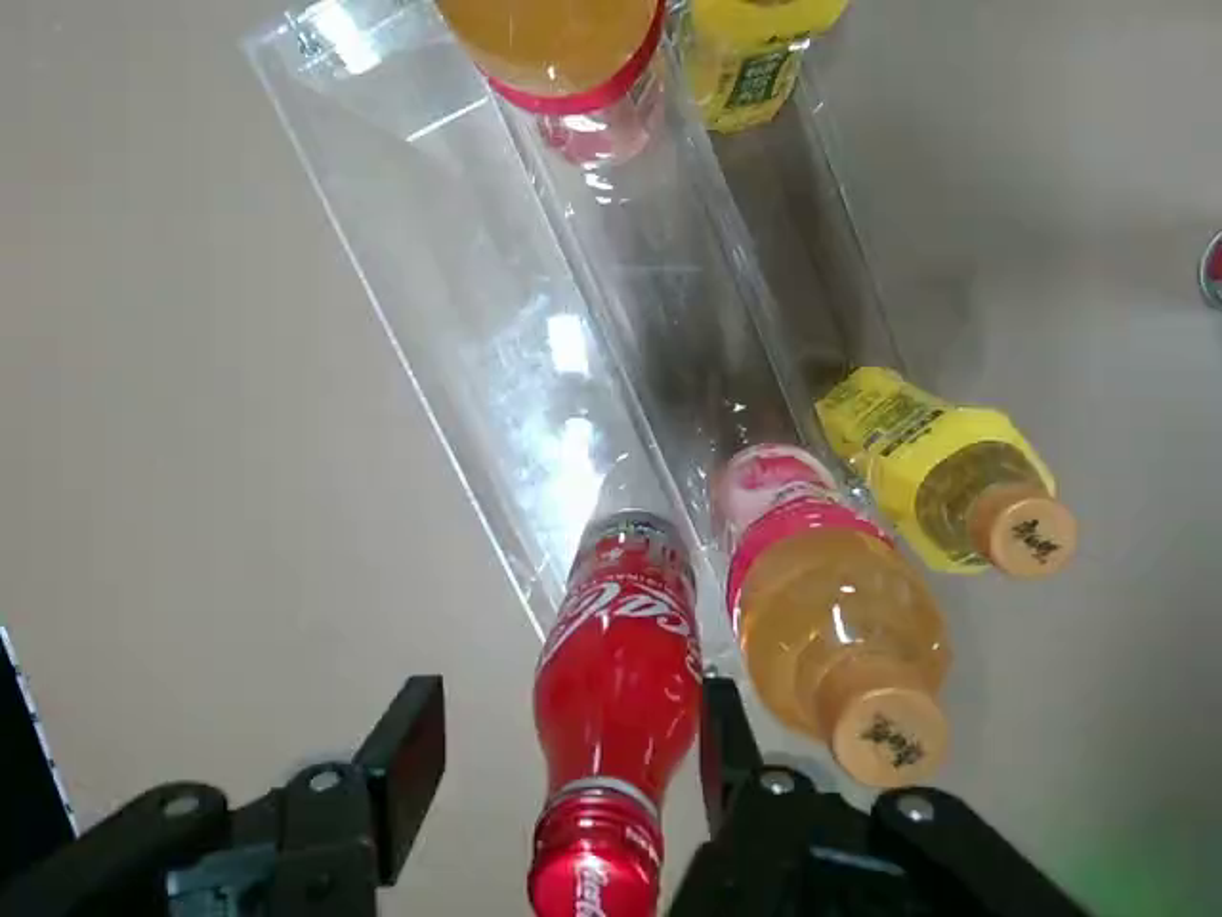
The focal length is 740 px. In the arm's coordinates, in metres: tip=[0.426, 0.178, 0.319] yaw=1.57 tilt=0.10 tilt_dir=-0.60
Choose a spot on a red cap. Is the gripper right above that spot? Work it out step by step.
Red cap: at (596, 877)
Spot straight below the gripper: (617, 530)
Gap right in the picture ≈ 0.006 m, after correcting for the viewing angle (in raw pixels, the point is left of the landing spot)
Gap up in the picture ≈ -0.028 m
Picture right, in the arm's axes = (cos(yaw), sin(yaw)) = (cos(1.57), sin(1.57)) = (0.001, 1.000)
Picture up, in the arm's axes = (-sin(yaw), cos(yaw)) = (-1.000, 0.001)
Move = gap right * picture right + gap up * picture up = 0.006 * (0.001, 1.000) + (-0.028) * (-1.000, 0.001) = (0.028, 0.006) m
New position = tip + move = (0.426, 0.178) + (0.028, 0.006) = (0.454, 0.184) m
Length of the move = sqrt(0.028^2 + 0.006^2) = 0.029 m
Lined up (within 0.02 m)? 0.029 >= 0.02, so no
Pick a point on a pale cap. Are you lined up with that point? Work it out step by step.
Pale cap: at (888, 734)
Spot straight below the gripper: (617, 530)
Gap right in the picture ≈ 0.075 m
Gap up in the picture ≈ -0.022 m
Picture right, in the arm's axes = (cos(yaw), sin(yaw)) = (cos(1.57), sin(1.57)) = (0.001, 1.000)
Picture up, in the arm's axes = (-sin(yaw), cos(yaw)) = (-1.000, 0.001)
Move = gap right * picture right + gap up * picture up = 0.075 * (0.001, 1.000) + (-0.022) * (-1.000, 0.001) = (0.022, 0.075) m
New position = tip + move = (0.426, 0.178) + (0.022, 0.075) = (0.448, 0.253) m
Length of the move = sqrt(0.022^2 + 0.075^2) = 0.078 m
Lined up (within 0.02 m)? 0.078 >= 0.02, so no
